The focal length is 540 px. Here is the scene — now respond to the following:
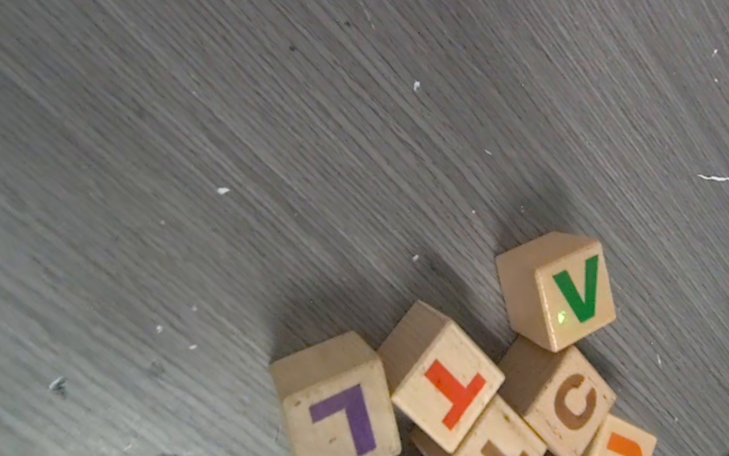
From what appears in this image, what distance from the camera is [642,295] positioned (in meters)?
0.230

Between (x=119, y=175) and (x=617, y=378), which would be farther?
(x=617, y=378)

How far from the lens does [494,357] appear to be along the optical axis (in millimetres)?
208

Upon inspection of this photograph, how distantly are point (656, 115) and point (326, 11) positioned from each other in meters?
0.153

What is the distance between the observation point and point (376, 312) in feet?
0.627

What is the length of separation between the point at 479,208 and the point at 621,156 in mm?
74

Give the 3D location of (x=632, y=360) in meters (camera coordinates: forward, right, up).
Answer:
(0.231, 0.120, -0.055)

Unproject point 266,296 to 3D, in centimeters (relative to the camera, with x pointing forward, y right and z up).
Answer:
(17.9, -3.0, -2.0)

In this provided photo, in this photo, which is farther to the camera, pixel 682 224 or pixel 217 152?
pixel 682 224

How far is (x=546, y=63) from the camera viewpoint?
0.204 metres

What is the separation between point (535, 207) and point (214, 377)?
0.129 meters

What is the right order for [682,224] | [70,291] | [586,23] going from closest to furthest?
[70,291] → [586,23] → [682,224]

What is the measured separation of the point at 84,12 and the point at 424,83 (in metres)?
0.104

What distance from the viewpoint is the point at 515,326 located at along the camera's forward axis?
0.203 metres

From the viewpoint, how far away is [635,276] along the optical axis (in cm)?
22.8

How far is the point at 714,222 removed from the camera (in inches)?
9.52

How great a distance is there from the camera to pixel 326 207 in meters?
0.183

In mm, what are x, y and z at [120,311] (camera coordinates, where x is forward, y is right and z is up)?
(168, -68, -22)

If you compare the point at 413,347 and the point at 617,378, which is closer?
the point at 413,347

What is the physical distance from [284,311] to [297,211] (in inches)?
1.19

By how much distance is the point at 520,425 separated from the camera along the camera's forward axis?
179 millimetres

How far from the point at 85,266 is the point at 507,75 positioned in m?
0.152

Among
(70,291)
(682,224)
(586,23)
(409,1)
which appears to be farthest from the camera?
(682,224)
